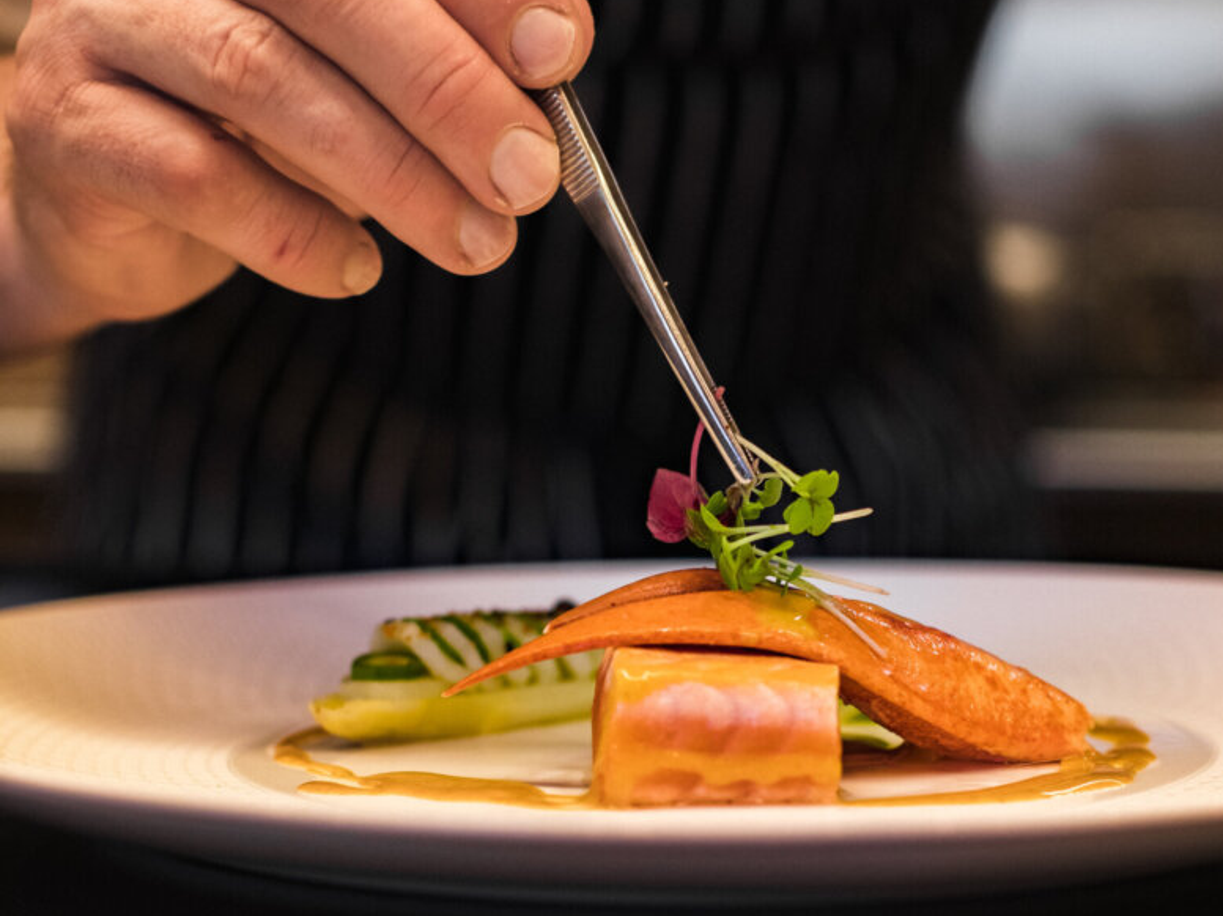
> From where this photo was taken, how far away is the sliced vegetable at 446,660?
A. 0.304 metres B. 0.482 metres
B
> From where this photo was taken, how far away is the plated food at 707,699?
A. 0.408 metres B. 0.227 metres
A
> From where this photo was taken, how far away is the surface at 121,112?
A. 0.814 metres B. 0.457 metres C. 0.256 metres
B
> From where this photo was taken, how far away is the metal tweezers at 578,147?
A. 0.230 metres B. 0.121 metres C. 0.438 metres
C
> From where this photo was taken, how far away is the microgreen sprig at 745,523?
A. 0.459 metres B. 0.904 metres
A
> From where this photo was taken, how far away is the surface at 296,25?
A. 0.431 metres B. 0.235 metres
A
